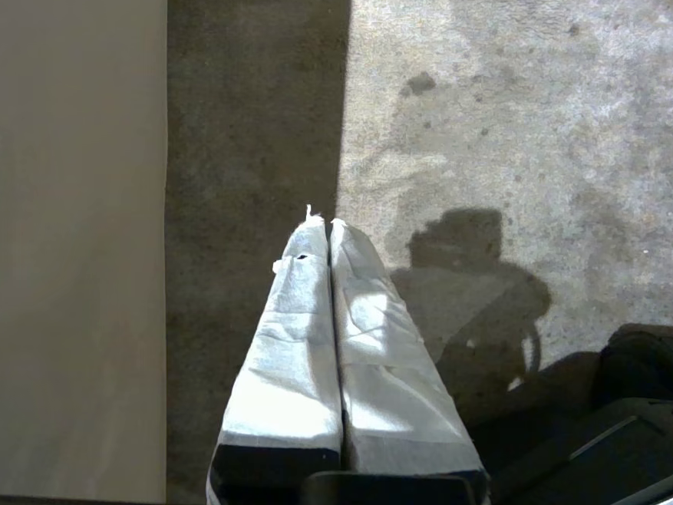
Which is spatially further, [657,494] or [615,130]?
[615,130]

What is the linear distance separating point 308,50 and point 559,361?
1.316 feet

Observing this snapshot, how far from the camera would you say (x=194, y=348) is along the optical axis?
0.52 m

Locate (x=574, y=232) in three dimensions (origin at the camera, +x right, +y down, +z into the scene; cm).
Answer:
(22.8, -1.9, 51.3)

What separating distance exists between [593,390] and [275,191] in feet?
1.28

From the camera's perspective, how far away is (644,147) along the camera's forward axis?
19.62 inches

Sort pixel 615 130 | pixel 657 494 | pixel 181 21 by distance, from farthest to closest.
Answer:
pixel 615 130 → pixel 181 21 → pixel 657 494

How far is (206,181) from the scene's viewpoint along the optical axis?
0.48 metres

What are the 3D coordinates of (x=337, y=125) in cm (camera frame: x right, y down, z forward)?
(-0.1, -11.9, 47.6)

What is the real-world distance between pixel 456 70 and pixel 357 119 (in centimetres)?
9.9

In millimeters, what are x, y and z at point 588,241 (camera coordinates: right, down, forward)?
(242, -10, 515)

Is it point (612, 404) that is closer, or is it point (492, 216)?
point (612, 404)

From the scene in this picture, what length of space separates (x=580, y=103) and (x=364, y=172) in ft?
0.67

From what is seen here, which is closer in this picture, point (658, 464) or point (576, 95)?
point (658, 464)

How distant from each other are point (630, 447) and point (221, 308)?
35.6 centimetres

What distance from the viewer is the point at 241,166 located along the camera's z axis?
478 millimetres

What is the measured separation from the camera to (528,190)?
1.643 ft

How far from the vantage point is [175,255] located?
1.623 ft

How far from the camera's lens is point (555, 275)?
0.52 m

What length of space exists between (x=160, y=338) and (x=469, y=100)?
0.35 m

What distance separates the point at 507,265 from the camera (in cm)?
51.6

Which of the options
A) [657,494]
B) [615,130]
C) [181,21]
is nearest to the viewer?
[657,494]

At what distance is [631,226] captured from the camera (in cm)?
51.4
